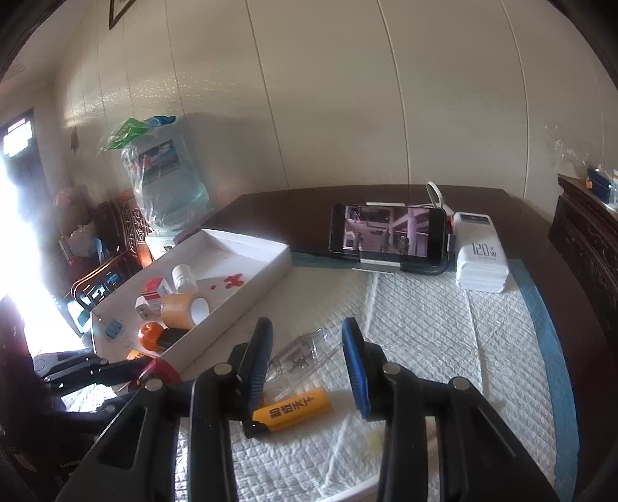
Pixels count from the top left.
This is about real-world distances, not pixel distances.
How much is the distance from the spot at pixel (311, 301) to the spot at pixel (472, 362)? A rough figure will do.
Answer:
8 inches
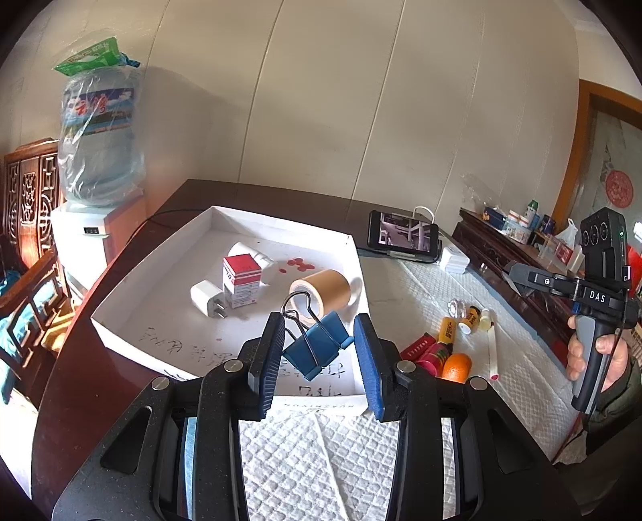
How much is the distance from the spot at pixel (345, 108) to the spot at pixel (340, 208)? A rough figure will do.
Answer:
13 inches
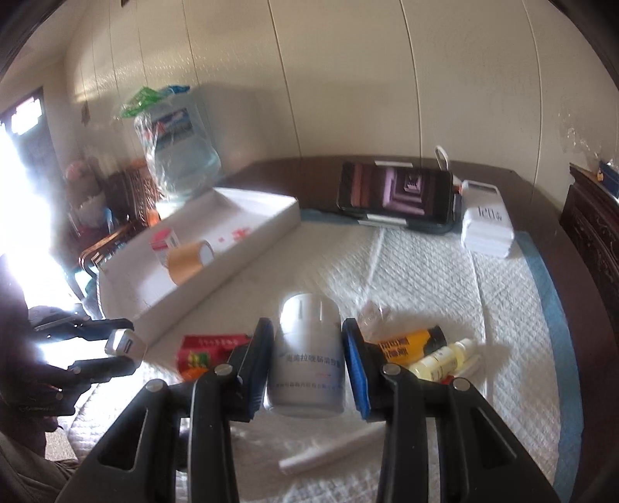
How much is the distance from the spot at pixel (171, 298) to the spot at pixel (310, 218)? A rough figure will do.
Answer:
9 inches
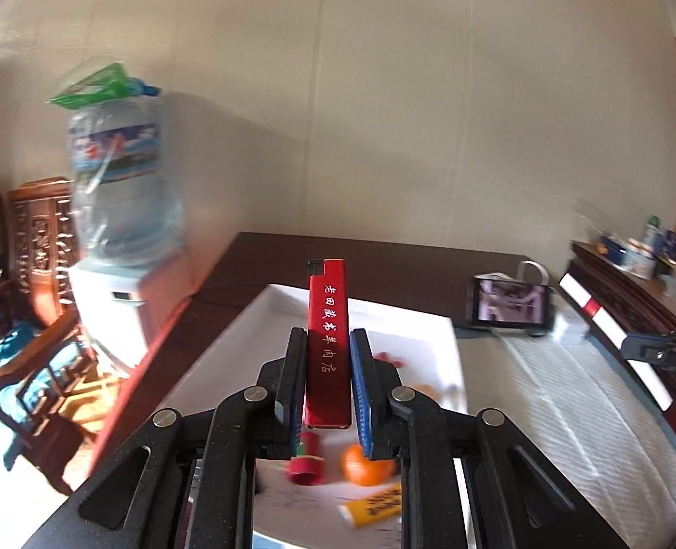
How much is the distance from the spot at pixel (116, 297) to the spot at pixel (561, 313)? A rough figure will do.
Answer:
35 inches
